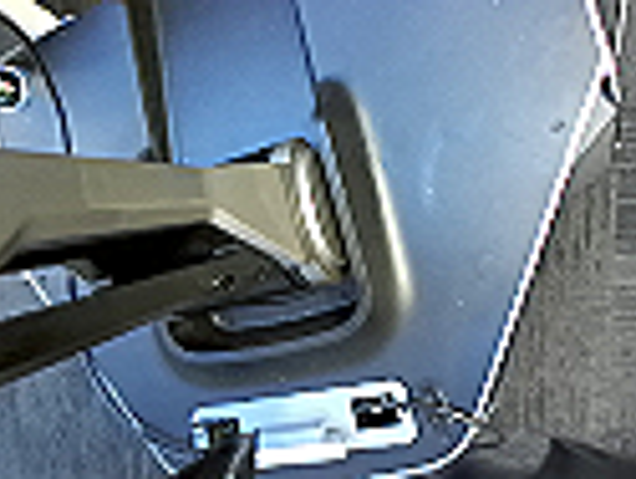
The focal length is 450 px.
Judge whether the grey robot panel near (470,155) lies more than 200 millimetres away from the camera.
Yes.
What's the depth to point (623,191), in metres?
0.592 metres.
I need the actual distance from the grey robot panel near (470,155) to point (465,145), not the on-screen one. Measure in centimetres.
1.0 centimetres.
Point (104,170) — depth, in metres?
0.194 metres.
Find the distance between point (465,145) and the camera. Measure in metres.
0.382 metres.
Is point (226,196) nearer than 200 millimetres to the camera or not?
No.
